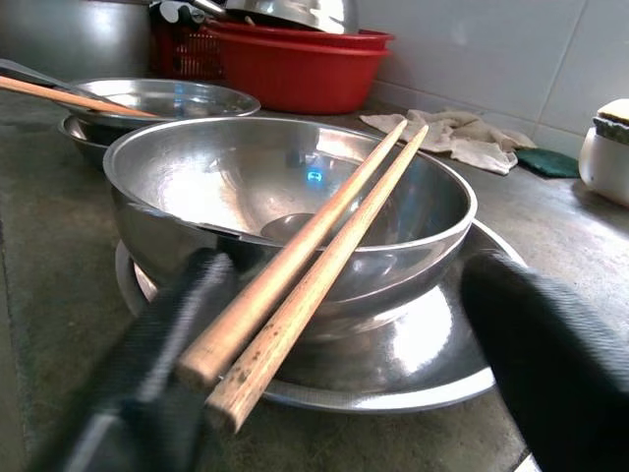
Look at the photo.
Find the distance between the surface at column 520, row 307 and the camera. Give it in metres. approx. 0.075 metres
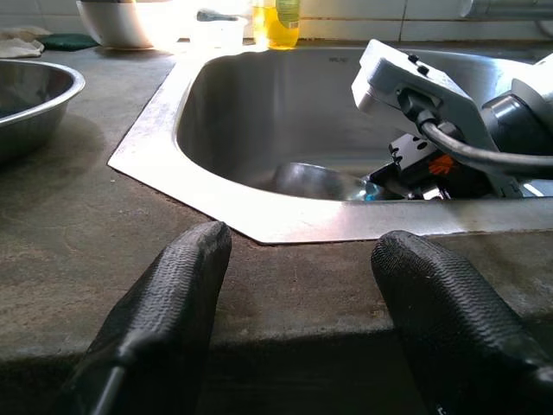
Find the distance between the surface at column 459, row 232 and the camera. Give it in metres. approx. 0.127 metres
